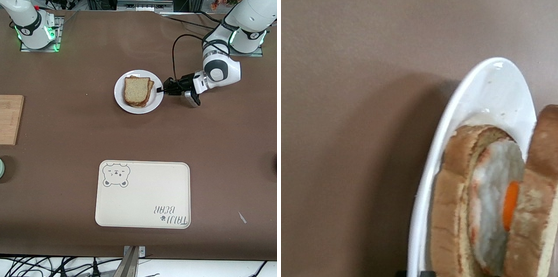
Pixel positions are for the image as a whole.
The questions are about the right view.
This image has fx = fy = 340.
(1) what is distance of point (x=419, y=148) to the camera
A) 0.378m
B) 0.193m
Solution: B
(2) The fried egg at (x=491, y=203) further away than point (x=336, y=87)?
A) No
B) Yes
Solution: B
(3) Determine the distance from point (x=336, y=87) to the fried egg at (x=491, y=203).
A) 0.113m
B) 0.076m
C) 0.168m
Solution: A
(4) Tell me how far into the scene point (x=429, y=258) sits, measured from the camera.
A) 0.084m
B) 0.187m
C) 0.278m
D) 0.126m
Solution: B
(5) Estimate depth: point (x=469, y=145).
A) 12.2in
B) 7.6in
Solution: B
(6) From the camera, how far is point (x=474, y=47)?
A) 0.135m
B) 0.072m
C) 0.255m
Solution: C
